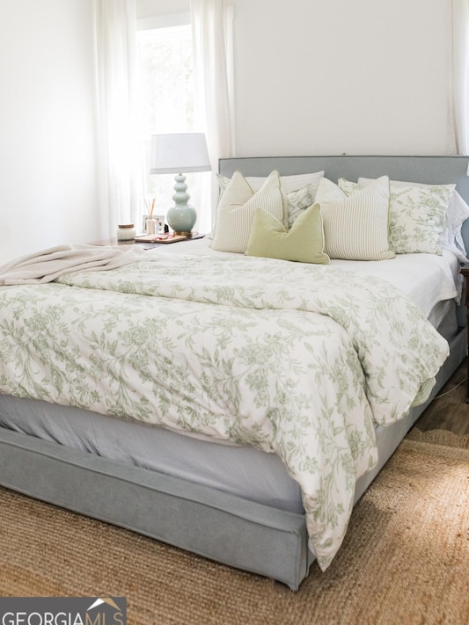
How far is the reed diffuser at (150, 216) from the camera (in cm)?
451.6
